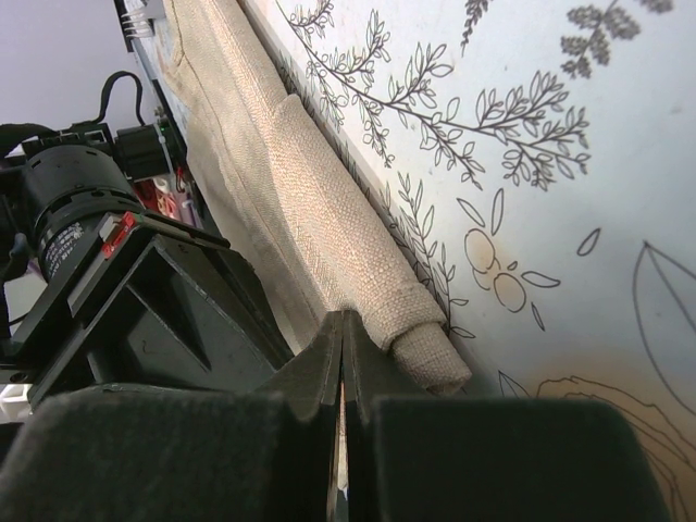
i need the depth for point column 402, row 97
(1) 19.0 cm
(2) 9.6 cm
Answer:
(2)
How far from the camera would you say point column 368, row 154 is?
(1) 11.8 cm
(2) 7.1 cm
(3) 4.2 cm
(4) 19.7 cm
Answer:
(1)
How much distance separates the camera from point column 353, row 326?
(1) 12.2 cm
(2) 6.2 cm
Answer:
(1)
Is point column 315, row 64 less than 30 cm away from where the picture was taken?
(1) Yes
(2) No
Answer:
(1)
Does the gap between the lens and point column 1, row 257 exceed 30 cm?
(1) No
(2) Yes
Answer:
(1)
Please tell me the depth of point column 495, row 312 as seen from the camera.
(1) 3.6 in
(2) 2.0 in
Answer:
(1)
